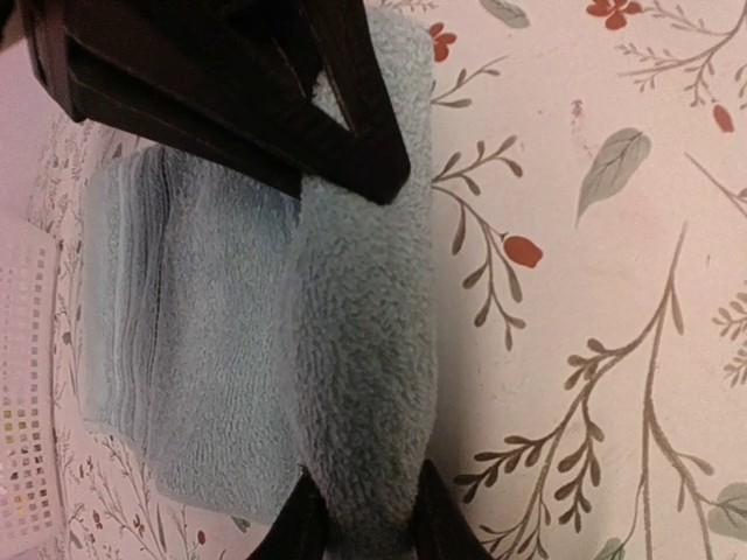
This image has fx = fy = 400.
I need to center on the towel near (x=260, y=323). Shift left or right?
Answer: left
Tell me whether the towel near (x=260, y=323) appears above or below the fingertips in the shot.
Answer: above
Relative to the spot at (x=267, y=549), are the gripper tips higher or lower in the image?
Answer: higher
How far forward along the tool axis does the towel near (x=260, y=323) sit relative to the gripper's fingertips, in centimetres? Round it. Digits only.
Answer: 4
